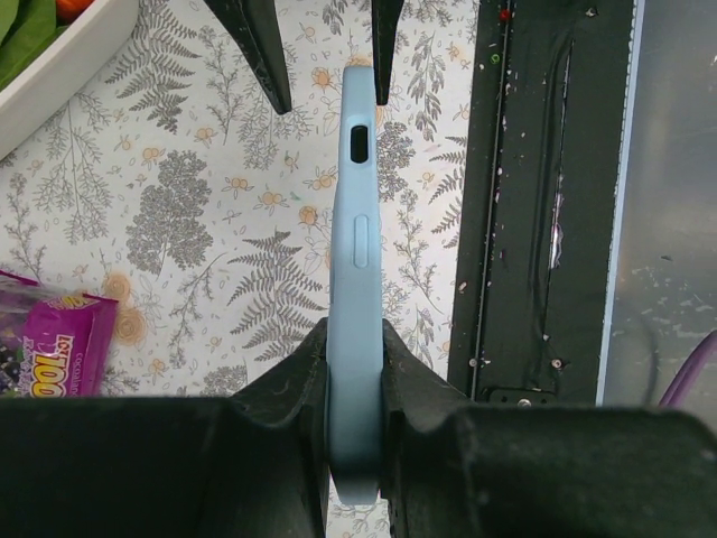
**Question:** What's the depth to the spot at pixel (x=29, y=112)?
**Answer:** 40.5 cm

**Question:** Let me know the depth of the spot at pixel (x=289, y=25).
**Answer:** 43.8 cm

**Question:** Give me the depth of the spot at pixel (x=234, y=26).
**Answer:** 15.3 cm

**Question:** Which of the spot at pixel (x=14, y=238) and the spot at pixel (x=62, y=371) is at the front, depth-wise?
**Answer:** the spot at pixel (x=62, y=371)

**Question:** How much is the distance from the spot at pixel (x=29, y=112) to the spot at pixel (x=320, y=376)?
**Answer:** 46.4 cm

